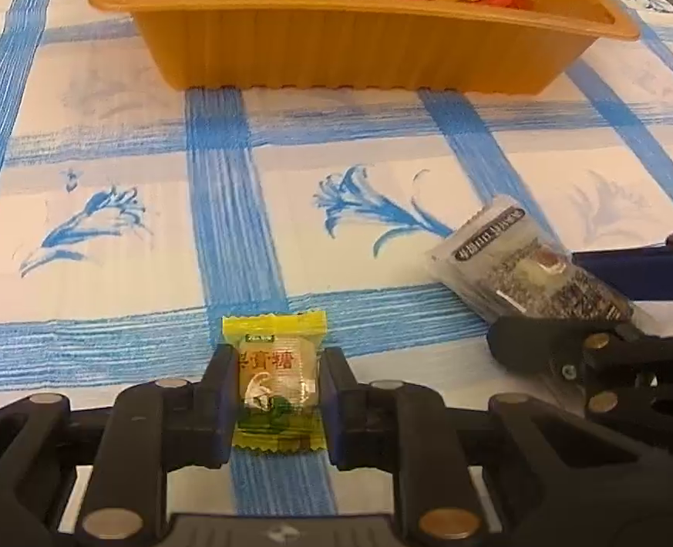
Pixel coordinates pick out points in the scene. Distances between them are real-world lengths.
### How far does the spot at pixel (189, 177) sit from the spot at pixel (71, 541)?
Approximately 19.0 centimetres

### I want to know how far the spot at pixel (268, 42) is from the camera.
Approximately 24.3 centimetres

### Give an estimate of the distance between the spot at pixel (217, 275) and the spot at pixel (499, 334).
Approximately 9.9 centimetres

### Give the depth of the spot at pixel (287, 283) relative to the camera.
Approximately 20.4 centimetres

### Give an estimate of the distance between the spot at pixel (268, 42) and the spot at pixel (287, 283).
Approximately 11.5 centimetres

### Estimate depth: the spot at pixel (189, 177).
Approximately 23.1 centimetres

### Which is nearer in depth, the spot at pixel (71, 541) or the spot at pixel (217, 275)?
The spot at pixel (71, 541)

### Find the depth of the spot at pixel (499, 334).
Approximately 18.0 centimetres

